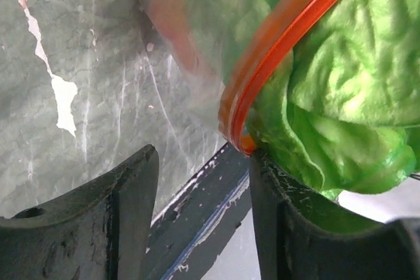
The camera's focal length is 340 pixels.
| viewer distance to the zipper at pixel (291, 25) | 4.4 inches |
| the zipper at pixel (291, 25) offset left or right | right by 1.2 inches |
| TCP lateral offset to the lettuce at pixel (392, 63) | right by 2.5 inches |
